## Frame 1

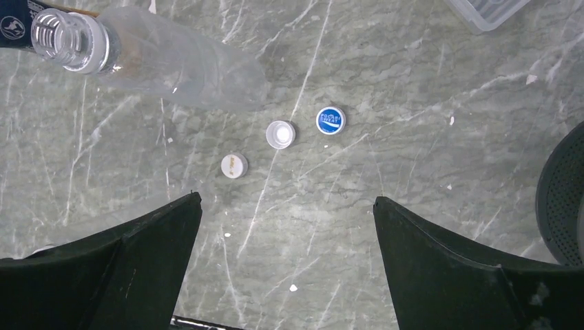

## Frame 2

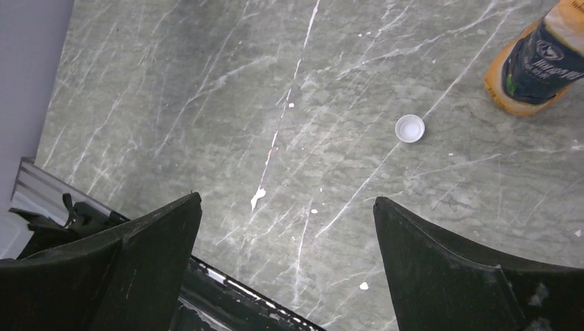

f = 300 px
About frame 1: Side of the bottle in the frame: left.
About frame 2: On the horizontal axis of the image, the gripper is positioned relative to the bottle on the left.
